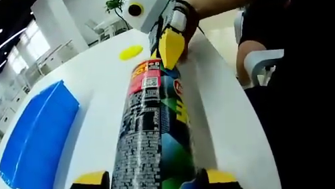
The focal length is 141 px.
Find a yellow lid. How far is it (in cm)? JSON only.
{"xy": [131, 51], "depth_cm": 38.1}
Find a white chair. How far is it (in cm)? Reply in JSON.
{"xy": [265, 61], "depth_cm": 30.5}
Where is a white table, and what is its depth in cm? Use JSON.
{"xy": [100, 92], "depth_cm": 29.1}
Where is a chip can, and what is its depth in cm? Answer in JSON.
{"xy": [153, 142], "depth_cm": 8.8}
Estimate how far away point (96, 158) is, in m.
0.175
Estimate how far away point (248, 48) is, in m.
0.378
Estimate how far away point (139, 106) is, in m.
0.112
